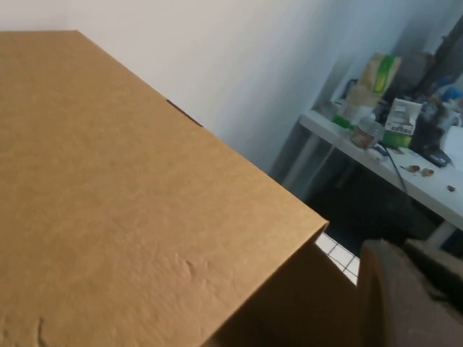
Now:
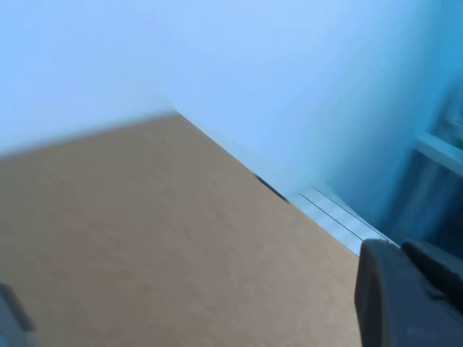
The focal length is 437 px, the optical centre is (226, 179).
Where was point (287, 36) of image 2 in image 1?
out of view
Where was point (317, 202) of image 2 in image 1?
hidden
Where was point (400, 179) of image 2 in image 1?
[284, 151]
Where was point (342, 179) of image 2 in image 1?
[236, 143]
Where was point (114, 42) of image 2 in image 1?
out of view
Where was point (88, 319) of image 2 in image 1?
out of view
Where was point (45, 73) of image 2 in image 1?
out of view
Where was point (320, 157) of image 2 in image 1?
[218, 115]
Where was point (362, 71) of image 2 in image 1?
[262, 29]
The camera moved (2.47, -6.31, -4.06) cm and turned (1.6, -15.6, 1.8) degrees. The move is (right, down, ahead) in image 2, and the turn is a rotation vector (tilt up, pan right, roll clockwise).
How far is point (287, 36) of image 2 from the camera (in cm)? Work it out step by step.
Match in image 1: out of view, so can't triangulate
Estimated depth ≈ 61.5 cm
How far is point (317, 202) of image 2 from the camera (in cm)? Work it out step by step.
Match in image 1: hidden, so can't triangulate
Estimated depth ≈ 93.9 cm
